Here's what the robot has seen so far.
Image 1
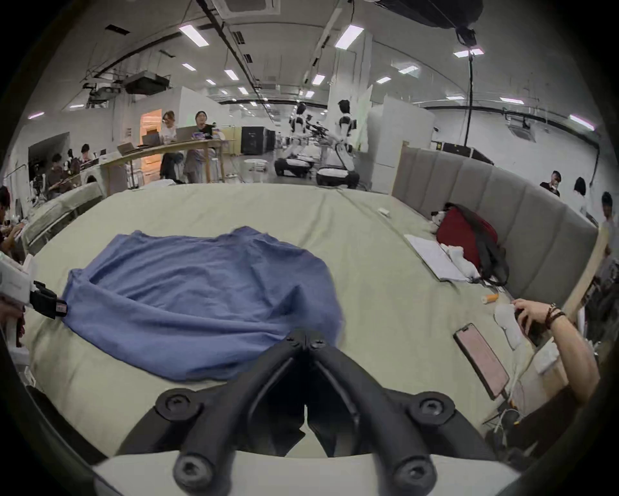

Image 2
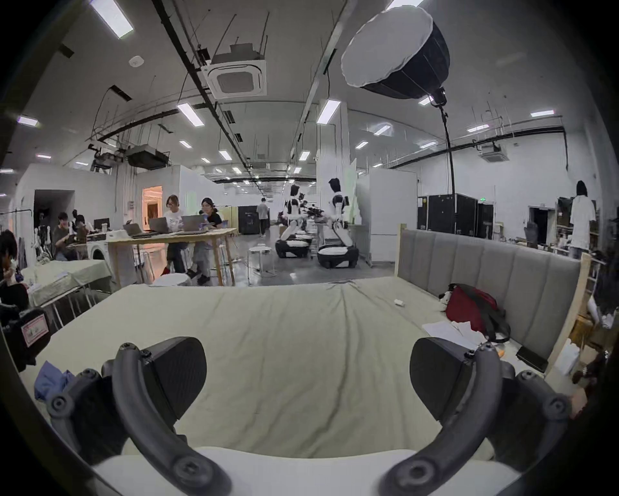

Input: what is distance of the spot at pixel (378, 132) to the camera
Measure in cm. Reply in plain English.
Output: The spot at pixel (378, 132) lies at roughly 629.4 cm from the camera.
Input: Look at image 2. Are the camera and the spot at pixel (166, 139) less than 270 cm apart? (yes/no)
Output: No
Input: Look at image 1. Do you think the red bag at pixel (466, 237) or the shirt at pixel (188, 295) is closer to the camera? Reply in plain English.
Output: Between the red bag at pixel (466, 237) and the shirt at pixel (188, 295), the one closer to the camera is the shirt.
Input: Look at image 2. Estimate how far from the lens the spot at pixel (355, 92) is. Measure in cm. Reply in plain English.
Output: The camera is separated from the spot at pixel (355, 92) by 442.7 cm.
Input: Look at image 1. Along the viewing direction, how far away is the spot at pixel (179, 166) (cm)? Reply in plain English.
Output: The distance from the camera to the spot at pixel (179, 166) comes out to 210.0 cm.
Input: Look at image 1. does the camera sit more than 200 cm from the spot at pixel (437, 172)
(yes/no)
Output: No
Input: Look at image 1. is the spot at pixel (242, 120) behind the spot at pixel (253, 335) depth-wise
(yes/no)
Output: Yes
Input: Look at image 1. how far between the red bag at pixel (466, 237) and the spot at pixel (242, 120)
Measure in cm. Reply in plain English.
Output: The estimated distance from the spot at pixel (242, 120) to the red bag at pixel (466, 237) is 828.2 cm.
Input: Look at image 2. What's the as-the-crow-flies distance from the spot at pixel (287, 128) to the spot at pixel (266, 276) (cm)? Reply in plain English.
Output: Taking depth into account, the spot at pixel (287, 128) and the spot at pixel (266, 276) are 640.5 cm apart.
